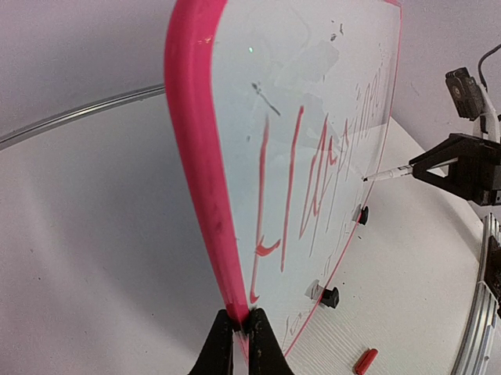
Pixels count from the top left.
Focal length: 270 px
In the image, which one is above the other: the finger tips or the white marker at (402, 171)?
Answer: the white marker at (402, 171)
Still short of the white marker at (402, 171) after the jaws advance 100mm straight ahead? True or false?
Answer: true
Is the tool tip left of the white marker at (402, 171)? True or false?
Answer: true
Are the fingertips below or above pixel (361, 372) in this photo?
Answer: above
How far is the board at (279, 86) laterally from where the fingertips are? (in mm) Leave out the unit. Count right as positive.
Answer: +8
